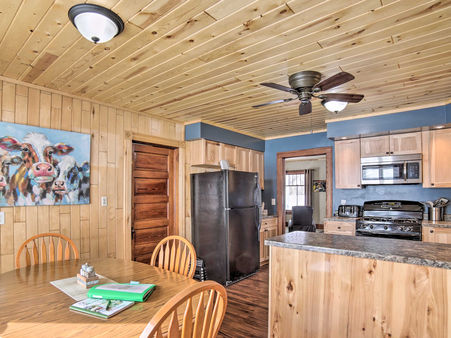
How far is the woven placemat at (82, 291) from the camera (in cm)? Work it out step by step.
Edge pixels: (50, 283), (114, 281)
Actual size ~ 38.1 cm
Apparent size = sqrt((114 - 50)**2 + (283 - 281)**2) = 64 px
Focal length ~ 280 px
Depth = focal length * actual size / apparent size = 280 * 38.1 / 64 = 166.7 cm
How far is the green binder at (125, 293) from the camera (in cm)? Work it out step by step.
Edge pixels: (88, 290), (151, 293)
Actual size ~ 32.8 cm
Apparent size = sqrt((151 - 88)**2 + (293 - 290)**2) = 63 px
Depth = focal length * actual size / apparent size = 280 * 32.8 / 63 = 145.8 cm
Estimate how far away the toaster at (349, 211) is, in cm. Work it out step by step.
Edge pixels: (338, 210), (361, 211)
Actual size ~ 36.9 cm
Apparent size = sqrt((361 - 338)**2 + (211 - 210)**2) = 23 px
Depth = focal length * actual size / apparent size = 280 * 36.9 / 23 = 449.2 cm
